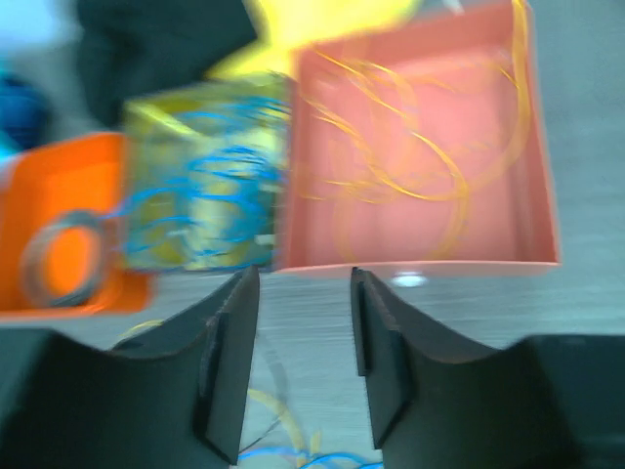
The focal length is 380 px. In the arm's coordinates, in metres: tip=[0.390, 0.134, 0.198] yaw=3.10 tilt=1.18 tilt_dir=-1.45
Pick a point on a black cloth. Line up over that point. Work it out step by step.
Black cloth: pixel (142, 46)
Spot straight below the gripper: (394, 313)
Error right in the image ≈ -0.250 m
Error up in the image ≈ 0.293 m
Image right, in the arm's axes = (cos(yaw), sin(yaw)) = (cos(3.10), sin(3.10)) = (-0.999, 0.042)
Image up, in the arm's axes = (-sin(yaw), cos(yaw)) = (-0.042, -0.999)
Move = error right × image right + error up × image up = -0.250 × (-0.999, 0.042) + 0.293 × (-0.042, -0.999) = (0.237, -0.303) m
Goal = tip + move = (0.390, 0.134) + (0.237, -0.303) = (0.627, -0.169) m
Length of the move = √(0.237² + (-0.303)²) = 0.385 m
Lined up before moving (within 0.02 m)? 0.385 ≥ 0.02, so no
